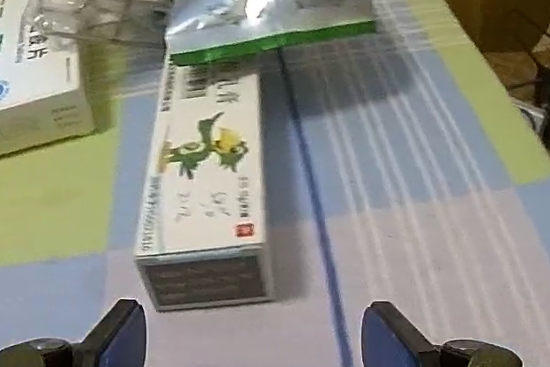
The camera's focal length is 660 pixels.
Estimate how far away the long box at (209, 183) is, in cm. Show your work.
Real size: about 3.9 cm
Endpoints: (144, 186), (263, 181)
Size in pixels = sqrt((263 - 144)^2 + (186 - 181)^2) = 119 px
Depth = focal length * real size / size in pixels = 660 * 3.9 / 119 = 21.6 cm
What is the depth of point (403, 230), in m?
0.219
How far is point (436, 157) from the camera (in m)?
0.244
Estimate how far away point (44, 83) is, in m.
0.277
